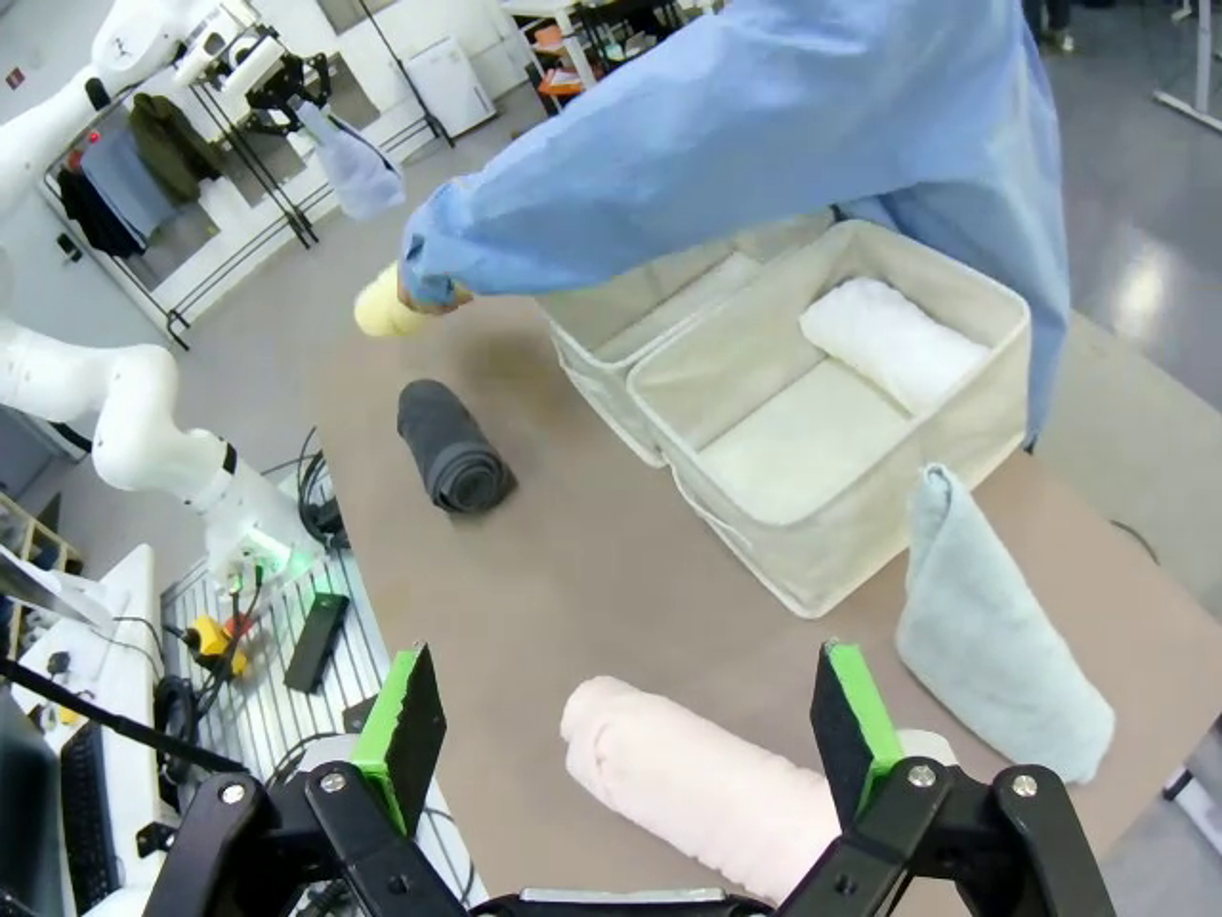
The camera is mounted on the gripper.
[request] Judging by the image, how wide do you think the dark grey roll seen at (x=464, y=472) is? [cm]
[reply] Something like 7.7cm.
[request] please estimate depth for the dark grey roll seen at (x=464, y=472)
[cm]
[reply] Roughly 69.0cm from the viewpoint.
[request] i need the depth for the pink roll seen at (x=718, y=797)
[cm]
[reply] That's 41.7cm.
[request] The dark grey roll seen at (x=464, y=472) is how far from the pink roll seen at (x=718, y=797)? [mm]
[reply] Best guess: 409mm.
